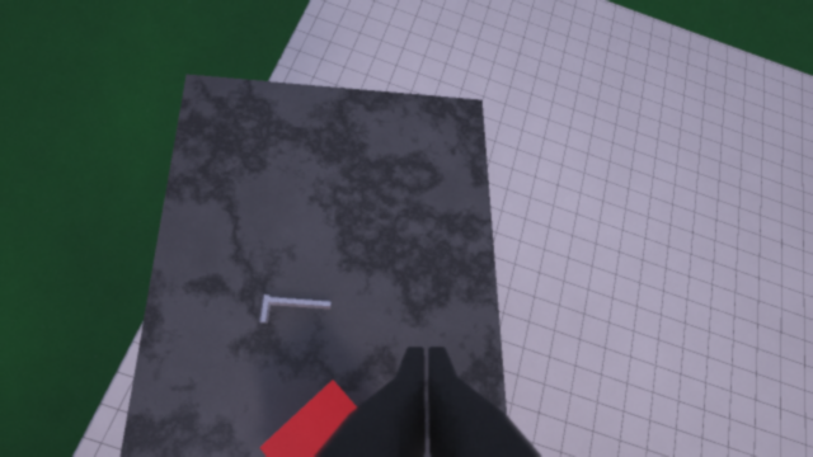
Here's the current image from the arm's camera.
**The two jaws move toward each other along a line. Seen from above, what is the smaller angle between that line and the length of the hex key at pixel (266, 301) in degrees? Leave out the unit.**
2

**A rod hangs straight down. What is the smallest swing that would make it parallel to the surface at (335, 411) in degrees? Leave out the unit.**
90

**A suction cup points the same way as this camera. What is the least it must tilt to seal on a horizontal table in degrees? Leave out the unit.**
24

